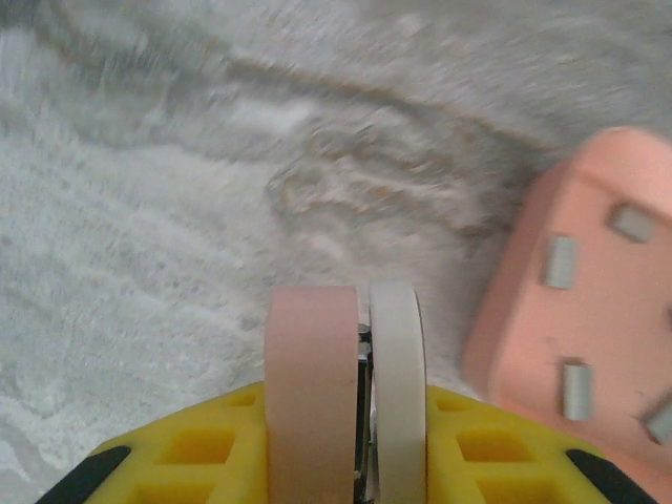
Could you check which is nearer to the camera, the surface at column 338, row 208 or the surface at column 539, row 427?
the surface at column 539, row 427
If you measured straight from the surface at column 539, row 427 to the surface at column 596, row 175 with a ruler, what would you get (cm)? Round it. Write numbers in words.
seventeen centimetres
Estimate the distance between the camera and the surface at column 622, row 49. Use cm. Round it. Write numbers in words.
twenty-two centimetres
